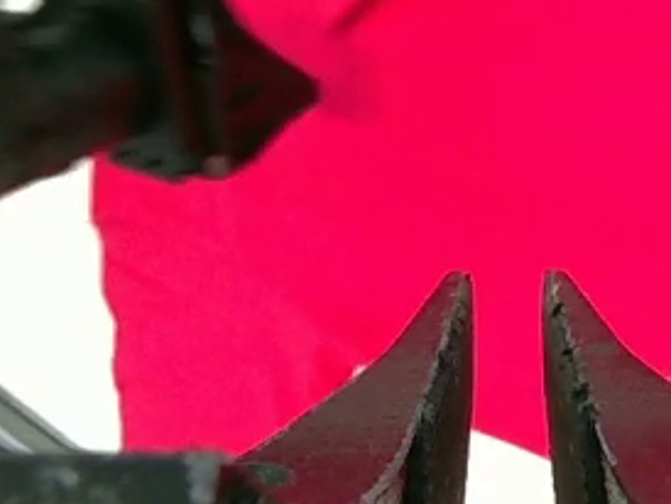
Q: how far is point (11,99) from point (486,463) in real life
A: about 10.6 in
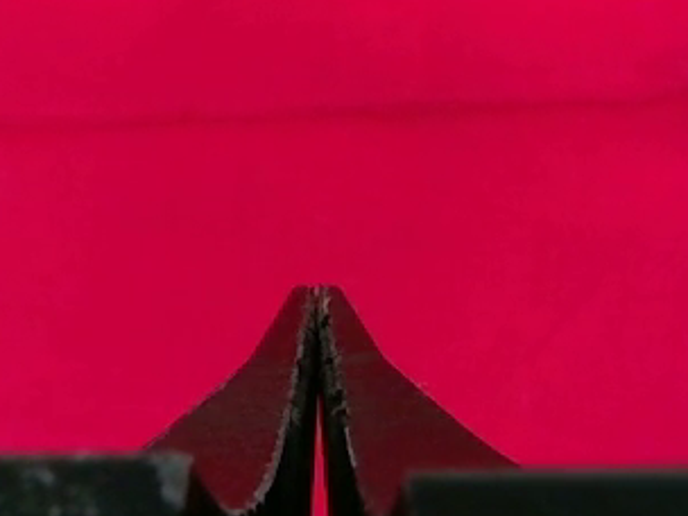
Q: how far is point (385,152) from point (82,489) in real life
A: about 10.4 in
